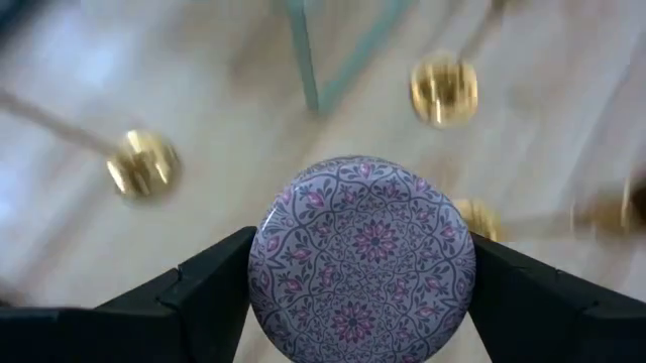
Input: How much distance separates the camera from the patterned lid @ 360,242?
Output: approx. 89 millimeters
Input: Check if the surface at 19,140 is closer to camera than the surface at 259,303. Answer yes or no.
Output: no
Input: From the camera, how far is the surface at 133,115?
Output: approx. 336 millimeters
Input: I want to know how far the surface at 599,207 is from the camera.
Output: approx. 320 millimeters
Input: What's the range from the camera to the surface at 83,35?
Output: approx. 354 millimeters
Input: please estimate depth for the surface at 453,305
Output: approx. 89 millimeters
Input: I want to know how far the patterned lid @ 360,242 is from the surface at 83,35.
Output: approx. 421 millimeters
